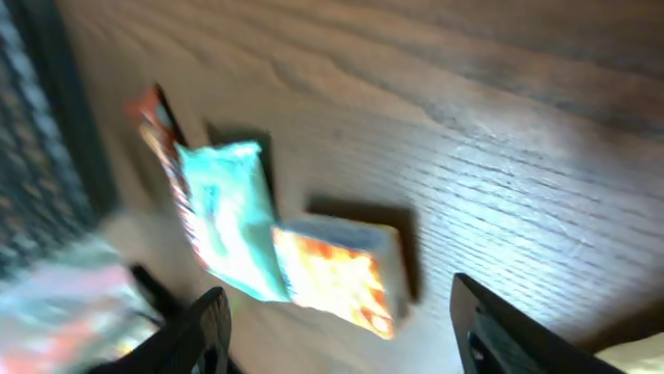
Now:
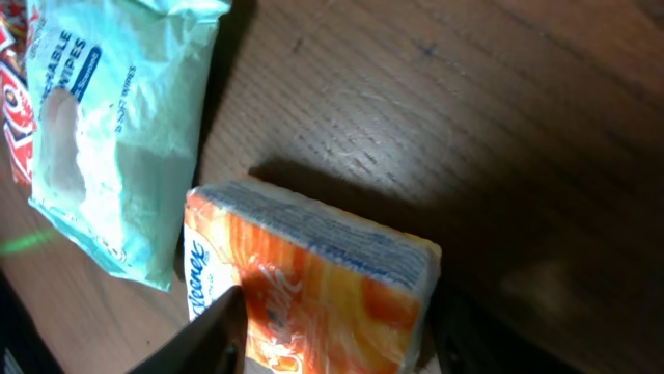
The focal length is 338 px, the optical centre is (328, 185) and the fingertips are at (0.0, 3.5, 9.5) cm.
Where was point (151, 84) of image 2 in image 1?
[241, 193]
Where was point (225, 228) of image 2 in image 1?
[293, 243]
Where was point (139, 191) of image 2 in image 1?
[255, 245]
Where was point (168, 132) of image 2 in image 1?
[255, 211]
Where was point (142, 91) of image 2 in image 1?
[238, 198]
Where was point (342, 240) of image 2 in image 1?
[343, 236]
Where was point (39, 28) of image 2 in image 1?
[195, 187]
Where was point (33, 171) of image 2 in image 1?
[205, 253]
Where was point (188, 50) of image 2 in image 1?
[249, 173]
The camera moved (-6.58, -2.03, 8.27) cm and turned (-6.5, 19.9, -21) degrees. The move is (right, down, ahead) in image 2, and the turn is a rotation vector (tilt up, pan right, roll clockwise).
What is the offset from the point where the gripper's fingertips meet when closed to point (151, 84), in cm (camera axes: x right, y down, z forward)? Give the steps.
In image 1: (241, 193)
Lens distortion: small
Corrected for the turn = (241, 193) rotated by (6.5, -19.9, 21) degrees = (110, 91)
Disparity in x = 110 - 151 = -41 px
Pixels from centre = 110 - 328 = -218 px
Depth = (focal length * move right - pixels from centre * move ahead) / disparity = (338 * (-6.58) - (-218) * 8.27) / (-41) = (-2224.04 - (-1802.86)) / (-41) = -421.18 / (-41) = 10.3 cm
Right of the camera = (x - centre x) * depth / focal length = (151 - 328) * 10.3 / 338 = -5.4 cm
Down from the camera = (y - centre y) * depth / focal length = (84 - 185) * 10.3 / 338 = -3.1 cm
From the fingertips = (right, down, depth) - fingertips = (-5.4, -3.1, 10.3) - (0.0, 3.5, 9.5) = (-5.4, -6.6, 0.8) cm
Between the fingers? no
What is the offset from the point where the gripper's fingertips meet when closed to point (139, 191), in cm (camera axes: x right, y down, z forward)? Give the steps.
In image 1: (255, 245)
Lens distortion: small
Corrected for the turn = (255, 245) rotated by (6.5, -19.9, 21) degrees = (107, 155)
Disparity in y = 155 - 191 = -36 px
Pixels from centre = 155 - 185 = -30 px
Depth = (focal length * move down - pixels from centre * move ahead) / disparity = (338 * (-2.03) - (-30) * 8.27) / (-36) = (-686.14 - (-248.1)) / (-36) = -438.04 / (-36) = 12.2 cm
Right of the camera = (x - centre x) * depth / focal length = (139 - 328) * 12.2 / 338 = -6.8 cm
Down from the camera = (y - centre y) * depth / focal length = (191 - 185) * 12.2 / 338 = 0.2 cm
From the fingertips = (right, down, depth) - fingertips = (-6.8, 0.2, 12.2) - (0.0, 3.5, 9.5) = (-6.8, -3.3, 2.7) cm
Between the fingers? no
